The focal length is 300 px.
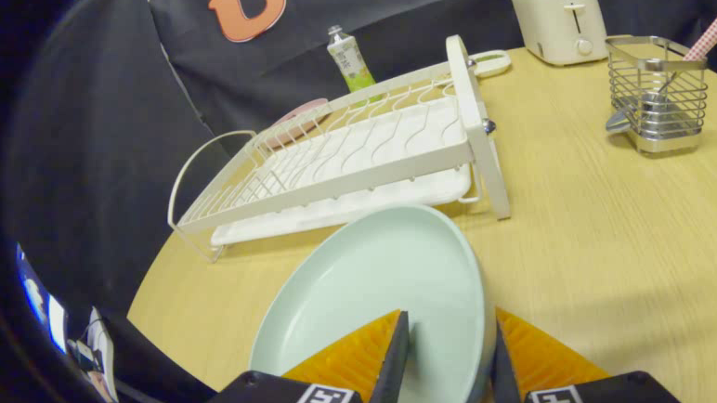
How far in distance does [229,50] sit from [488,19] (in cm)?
80.4

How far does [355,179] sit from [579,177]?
181 millimetres

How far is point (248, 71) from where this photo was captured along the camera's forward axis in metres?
0.85

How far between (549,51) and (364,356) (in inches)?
21.64

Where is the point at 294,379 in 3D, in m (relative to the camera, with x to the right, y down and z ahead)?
(-0.029, 0.070, 0.086)

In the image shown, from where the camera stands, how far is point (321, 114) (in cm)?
44.6

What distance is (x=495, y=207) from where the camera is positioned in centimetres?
19.5

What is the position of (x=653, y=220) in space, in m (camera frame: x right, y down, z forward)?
(0.193, 0.017, 0.127)

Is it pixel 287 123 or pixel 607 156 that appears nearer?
pixel 607 156

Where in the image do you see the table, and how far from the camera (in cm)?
(640, 246), 12.1 cm

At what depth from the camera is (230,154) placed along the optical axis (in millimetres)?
1085

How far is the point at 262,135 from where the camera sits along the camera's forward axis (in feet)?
1.65

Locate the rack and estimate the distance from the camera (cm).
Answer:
(343, 152), 42.2 cm

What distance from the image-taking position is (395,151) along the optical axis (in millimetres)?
354

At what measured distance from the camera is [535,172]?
0.23 metres

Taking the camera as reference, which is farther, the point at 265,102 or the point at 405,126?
the point at 265,102

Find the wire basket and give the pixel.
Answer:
(658, 95)

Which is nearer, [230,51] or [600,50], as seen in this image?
[600,50]

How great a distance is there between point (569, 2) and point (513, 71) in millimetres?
211

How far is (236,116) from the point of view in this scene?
3.202 ft
